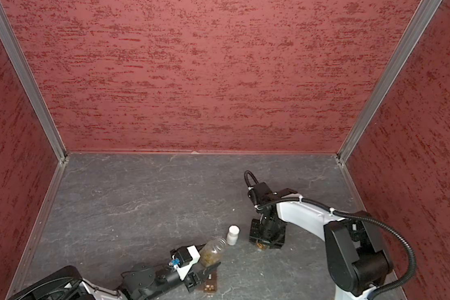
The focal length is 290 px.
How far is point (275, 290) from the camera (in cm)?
88.7
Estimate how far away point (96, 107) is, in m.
1.100
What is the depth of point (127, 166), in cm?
120.0
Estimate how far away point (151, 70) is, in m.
0.973
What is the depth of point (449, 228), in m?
0.767
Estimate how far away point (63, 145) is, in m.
1.249
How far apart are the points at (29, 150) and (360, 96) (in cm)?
119.0
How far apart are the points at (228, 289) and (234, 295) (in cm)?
2.4
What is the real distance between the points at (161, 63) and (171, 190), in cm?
45.2
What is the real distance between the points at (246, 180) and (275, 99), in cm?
37.4
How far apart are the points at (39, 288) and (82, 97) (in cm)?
78.3
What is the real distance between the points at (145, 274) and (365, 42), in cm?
93.2
